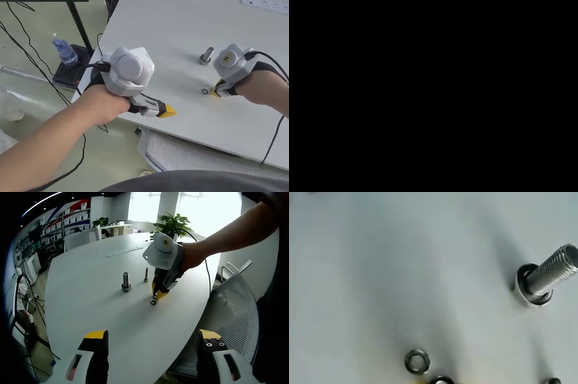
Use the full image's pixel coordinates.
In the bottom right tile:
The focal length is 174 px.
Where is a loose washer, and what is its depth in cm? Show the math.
Pixel: (417, 362)
Endpoints: (404, 361), (430, 361)
Span in pixels = 430 − 404 = 26 px
Real span ≈ 2.0 cm
Distance = focal length × real span / span in pixels = 174 × 2.0 / 26 = 13.4 cm
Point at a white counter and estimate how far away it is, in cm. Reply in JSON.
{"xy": [412, 232], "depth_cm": 15.6}
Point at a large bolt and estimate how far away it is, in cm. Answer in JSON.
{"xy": [550, 272], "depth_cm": 9.1}
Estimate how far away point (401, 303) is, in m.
0.141
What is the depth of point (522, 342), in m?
0.132
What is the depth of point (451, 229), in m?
0.156
